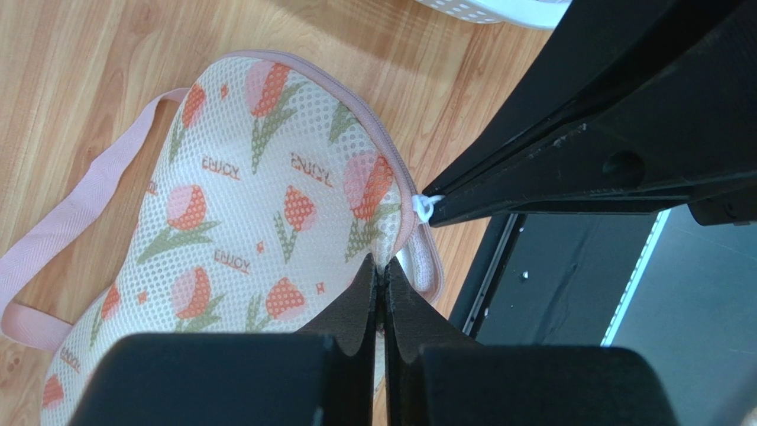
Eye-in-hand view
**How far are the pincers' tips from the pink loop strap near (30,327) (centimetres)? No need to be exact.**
Roughly 24 cm.

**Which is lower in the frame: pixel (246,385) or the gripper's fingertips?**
Pixel (246,385).

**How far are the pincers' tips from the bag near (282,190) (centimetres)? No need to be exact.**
Roughly 6 cm.

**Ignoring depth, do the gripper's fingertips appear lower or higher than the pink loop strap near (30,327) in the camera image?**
Higher.

